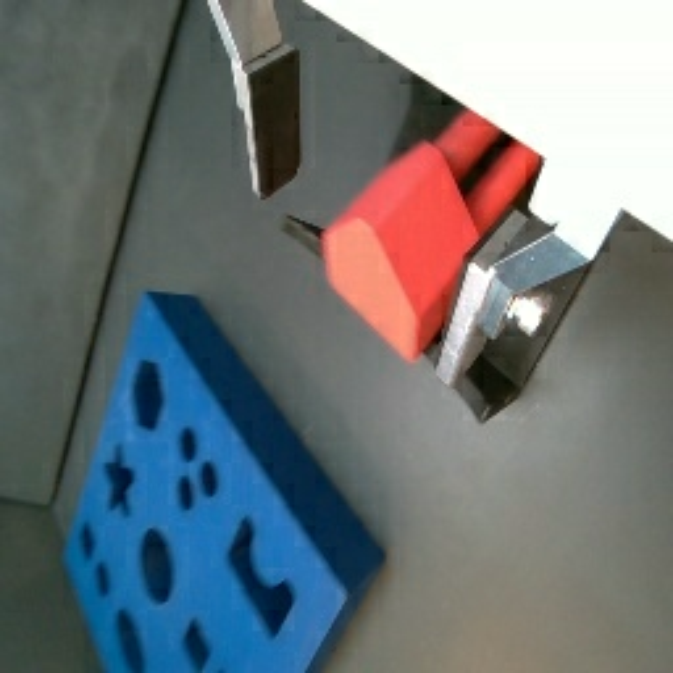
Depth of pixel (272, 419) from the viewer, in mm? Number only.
295
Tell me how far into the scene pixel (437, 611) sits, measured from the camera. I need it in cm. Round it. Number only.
24
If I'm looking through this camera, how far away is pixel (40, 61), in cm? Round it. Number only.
36
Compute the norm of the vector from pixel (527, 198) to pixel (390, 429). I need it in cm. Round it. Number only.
13
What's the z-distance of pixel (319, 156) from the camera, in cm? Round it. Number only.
29
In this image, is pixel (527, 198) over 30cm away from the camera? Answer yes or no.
no
